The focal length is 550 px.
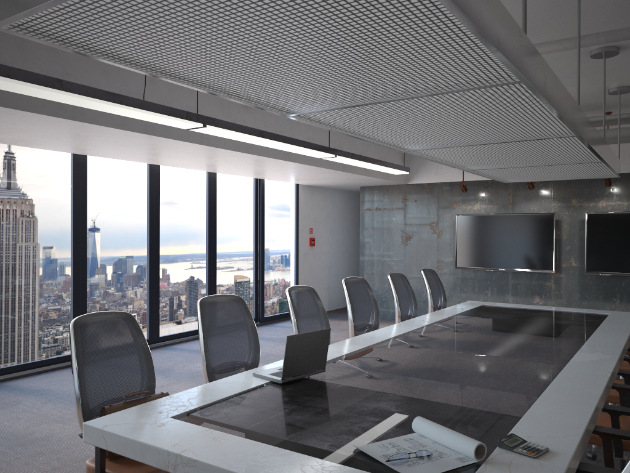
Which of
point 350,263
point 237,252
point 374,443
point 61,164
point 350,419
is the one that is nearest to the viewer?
point 374,443

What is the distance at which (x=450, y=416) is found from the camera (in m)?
2.58

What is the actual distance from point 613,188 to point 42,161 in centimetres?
796

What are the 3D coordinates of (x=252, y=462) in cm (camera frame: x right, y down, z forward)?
(-23, 84, 204)

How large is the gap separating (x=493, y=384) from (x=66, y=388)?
175 inches

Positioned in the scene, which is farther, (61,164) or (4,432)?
(61,164)

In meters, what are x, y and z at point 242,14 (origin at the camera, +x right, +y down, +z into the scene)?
(-0.24, -0.72, 1.77)

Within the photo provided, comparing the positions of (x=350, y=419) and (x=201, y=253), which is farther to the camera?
(x=201, y=253)

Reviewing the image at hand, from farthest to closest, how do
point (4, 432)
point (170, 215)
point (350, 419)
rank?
point (170, 215) → point (4, 432) → point (350, 419)

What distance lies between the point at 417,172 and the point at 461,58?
7983 millimetres

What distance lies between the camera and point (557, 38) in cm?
486

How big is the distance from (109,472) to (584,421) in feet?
7.35

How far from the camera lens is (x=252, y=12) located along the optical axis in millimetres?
1753

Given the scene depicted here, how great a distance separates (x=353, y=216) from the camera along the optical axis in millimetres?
12258

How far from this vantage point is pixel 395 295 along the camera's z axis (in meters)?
5.92

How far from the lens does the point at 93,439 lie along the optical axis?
2.42m

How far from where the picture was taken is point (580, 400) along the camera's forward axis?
9.23 feet

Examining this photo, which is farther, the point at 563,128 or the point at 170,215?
the point at 170,215

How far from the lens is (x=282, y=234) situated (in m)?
10.1

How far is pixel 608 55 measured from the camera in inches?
204

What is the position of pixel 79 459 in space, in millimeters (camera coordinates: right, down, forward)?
(-1669, 1581, 3869)

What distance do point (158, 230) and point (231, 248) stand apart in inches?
61.9

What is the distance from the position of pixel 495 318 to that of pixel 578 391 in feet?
8.73
